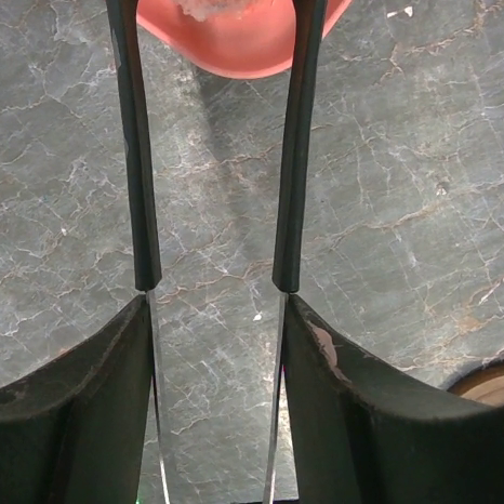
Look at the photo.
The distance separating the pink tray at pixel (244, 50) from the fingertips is 9.5 cm.
